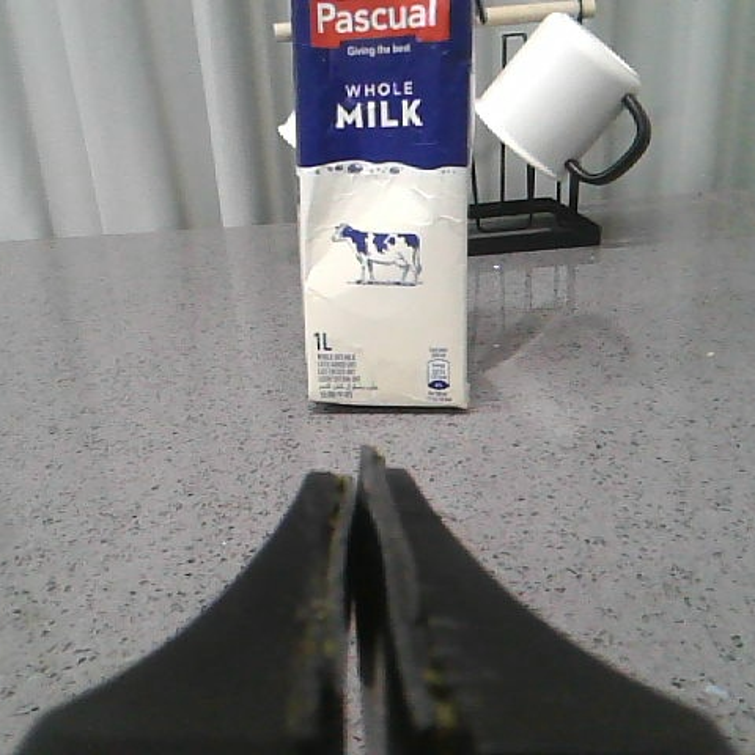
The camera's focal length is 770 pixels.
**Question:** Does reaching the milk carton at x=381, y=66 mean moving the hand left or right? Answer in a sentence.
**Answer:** In the photo, the milk carton is found to the right of the gripper.

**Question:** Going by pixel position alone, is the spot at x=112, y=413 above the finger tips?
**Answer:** Yes.

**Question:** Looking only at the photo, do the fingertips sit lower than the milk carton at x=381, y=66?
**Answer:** Yes.

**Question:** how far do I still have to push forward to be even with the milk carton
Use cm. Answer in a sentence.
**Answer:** Measured along the approach axis, the fingertips are short of the milk carton by 22.9 centimetres.

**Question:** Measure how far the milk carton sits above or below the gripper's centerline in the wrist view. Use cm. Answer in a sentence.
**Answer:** According to the wrist camera, the milk carton sits relative to the claw's center line at 6.7 centimetres up.

